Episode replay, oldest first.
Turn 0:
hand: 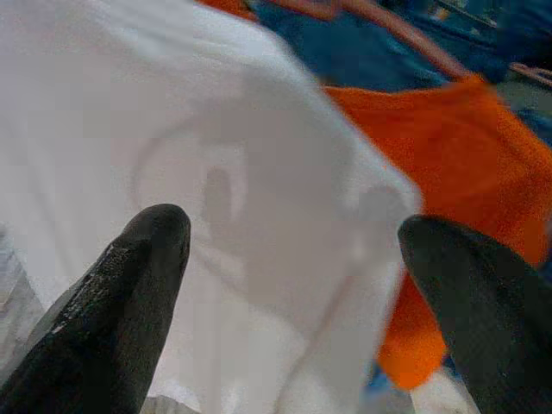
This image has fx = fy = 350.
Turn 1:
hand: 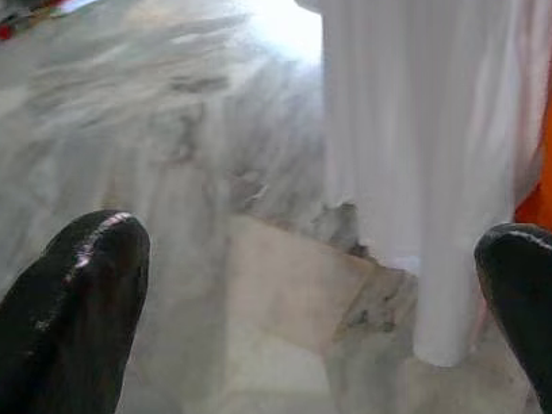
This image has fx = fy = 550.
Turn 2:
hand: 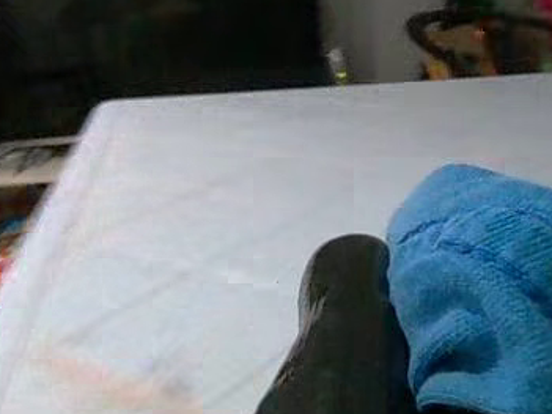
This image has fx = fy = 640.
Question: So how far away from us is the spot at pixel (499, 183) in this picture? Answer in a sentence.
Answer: Measured from the camera, the spot at pixel (499, 183) is 71 millimeters away.

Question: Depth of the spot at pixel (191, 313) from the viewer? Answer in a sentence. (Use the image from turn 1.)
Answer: The spot at pixel (191, 313) appears at a camera distance of 1048 millimeters.

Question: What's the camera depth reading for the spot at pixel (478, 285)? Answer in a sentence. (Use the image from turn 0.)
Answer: The spot at pixel (478, 285) appears at a camera distance of 72 millimeters.

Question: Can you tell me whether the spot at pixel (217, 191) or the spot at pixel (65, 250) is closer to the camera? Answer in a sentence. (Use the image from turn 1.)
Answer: Between the spot at pixel (217, 191) and the spot at pixel (65, 250), the lens is nearest to the spot at pixel (65, 250).

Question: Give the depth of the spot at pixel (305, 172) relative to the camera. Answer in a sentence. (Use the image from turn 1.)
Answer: The z-distance from the camera to the spot at pixel (305, 172) is 1261 millimeters.

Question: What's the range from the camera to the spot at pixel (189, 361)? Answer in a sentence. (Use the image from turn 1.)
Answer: The spot at pixel (189, 361) is at a depth of 975 millimeters.

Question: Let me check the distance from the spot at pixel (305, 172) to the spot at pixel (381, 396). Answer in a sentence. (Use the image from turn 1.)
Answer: The spot at pixel (305, 172) and the spot at pixel (381, 396) sit about 556 millimeters from each other.

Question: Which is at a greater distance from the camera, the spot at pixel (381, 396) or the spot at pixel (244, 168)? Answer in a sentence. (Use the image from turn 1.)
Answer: Out of the spot at pixel (381, 396) and the spot at pixel (244, 168), the one further from the camera is the spot at pixel (244, 168).

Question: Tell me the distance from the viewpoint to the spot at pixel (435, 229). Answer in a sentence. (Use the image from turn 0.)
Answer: The distance from the camera to the spot at pixel (435, 229) is 90 millimeters.

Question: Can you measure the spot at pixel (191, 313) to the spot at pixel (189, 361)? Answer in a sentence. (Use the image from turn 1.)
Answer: As the crow flies, the spot at pixel (191, 313) to the spot at pixel (189, 361) is 103 millimeters.

